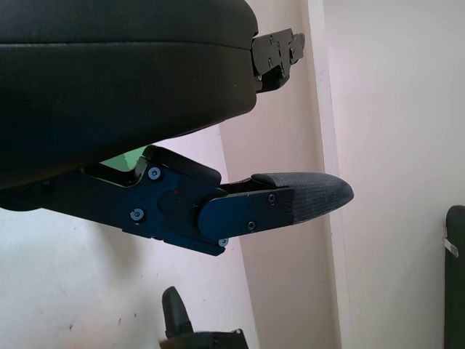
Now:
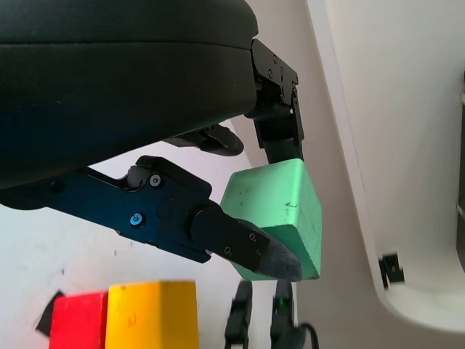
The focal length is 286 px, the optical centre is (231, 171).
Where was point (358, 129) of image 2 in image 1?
[351, 245]
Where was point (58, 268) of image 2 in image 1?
[67, 323]
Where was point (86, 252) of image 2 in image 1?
[96, 311]
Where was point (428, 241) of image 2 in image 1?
out of view
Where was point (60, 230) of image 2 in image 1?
[82, 277]
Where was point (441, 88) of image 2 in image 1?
[425, 221]
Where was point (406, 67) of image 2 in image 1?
[396, 197]
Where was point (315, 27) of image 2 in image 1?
[325, 149]
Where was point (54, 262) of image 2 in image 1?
[66, 313]
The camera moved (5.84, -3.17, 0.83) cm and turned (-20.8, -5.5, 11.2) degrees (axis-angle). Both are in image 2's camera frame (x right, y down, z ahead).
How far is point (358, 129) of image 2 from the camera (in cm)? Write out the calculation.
In image 1: (351, 245)
Lens distortion: small
Without the rotation = (351, 245) rotated by (20.8, 5.5, -11.2) degrees = (385, 113)
Disparity in x = 385 - 358 = 27 px
Pixels from centre = 385 - 231 = 154 px
Depth = (focal length * move right - pixels from centre * move ahead) / disparity = (286 * 5.84 - 154 * 0.83) / 27 = (1670.24 - 127.82) / 27 = 1542.42 / 27 = 57.1 cm
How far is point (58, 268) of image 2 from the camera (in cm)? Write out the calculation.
In image 1: (67, 323)
Lens distortion: small
Without the rotation = (67, 323) rotated by (20.8, 5.5, -11.2) degrees = (137, 225)
Disparity in x = 137 - 58 = 79 px
Pixels from centre = 137 - 231 = -94 px
Depth = (focal length * move right - pixels from centre * move ahead) / disparity = (286 * 5.84 - (-94) * 0.83) / 79 = (1670.24 - (-78.02)) / 79 = 1748.26 / 79 = 22.1 cm
